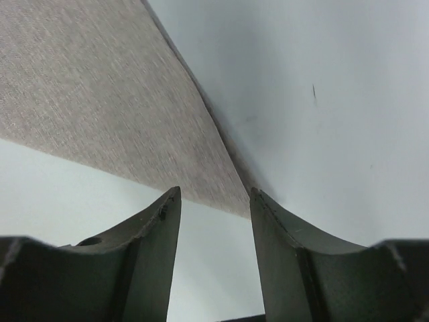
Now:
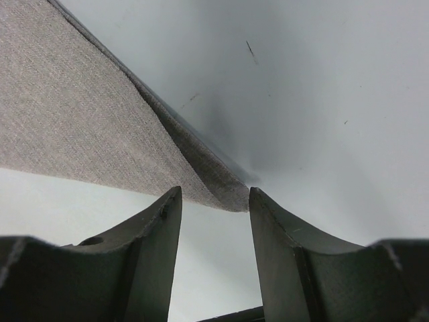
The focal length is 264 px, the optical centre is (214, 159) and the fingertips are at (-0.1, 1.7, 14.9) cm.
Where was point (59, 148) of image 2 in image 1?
[95, 136]
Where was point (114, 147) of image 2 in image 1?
[157, 146]
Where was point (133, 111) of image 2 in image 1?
[192, 119]
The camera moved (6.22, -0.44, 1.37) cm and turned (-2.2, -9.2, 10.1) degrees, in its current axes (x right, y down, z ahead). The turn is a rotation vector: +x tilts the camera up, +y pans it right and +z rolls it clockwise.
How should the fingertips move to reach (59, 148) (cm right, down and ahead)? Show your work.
Match in image 1: (95, 136)
Lens distortion: small
Without the rotation = (95, 136) rotated by (2.2, 9.2, -10.1) degrees = (140, 144)
Parallax in x = 140 - 59 = 81 px
Pixels from centre = 140 - 214 = -74 px
Depth = (focal length * move right - pixels from centre * move ahead) / parallax = (264 * 6.22 - (-74) * 1.37) / 81 = (1642.08 - (-101.38)) / 81 = 1743.46 / 81 = 21.5 cm
Right of the camera: about -12.8 cm
Down from the camera: about -0.9 cm
From the fingertips = (right, down, depth) - fingertips = (-12.8, -0.9, 21.5) - (-0.1, 1.7, 14.9) = (-12.7, -2.6, 6.6) cm
Between the fingers? no
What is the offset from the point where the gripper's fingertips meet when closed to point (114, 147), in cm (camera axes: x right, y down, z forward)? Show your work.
Match in image 1: (157, 146)
Lens distortion: small
Without the rotation = (157, 146) rotated by (2.2, 9.2, -10.1) degrees = (198, 143)
Parallax in x = 198 - 114 = 84 px
Pixels from centre = 198 - 214 = -16 px
Depth = (focal length * move right - pixels from centre * move ahead) / parallax = (264 * 6.22 - (-16) * 1.37) / 84 = (1642.08 - (-21.92)) / 84 = 1664 / 84 = 19.8 cm
Right of the camera = (x - centre x) * depth / focal length = (114 - 214) * 19.8 / 264 = -7.5 cm
Down from the camera = (y - centre y) * depth / focal length = (147 - 159) * 19.8 / 264 = -0.9 cm
From the fingertips = (right, down, depth) - fingertips = (-7.5, -0.9, 19.8) - (-0.1, 1.7, 14.9) = (-7.4, -2.6, 4.9) cm
Between the fingers? no
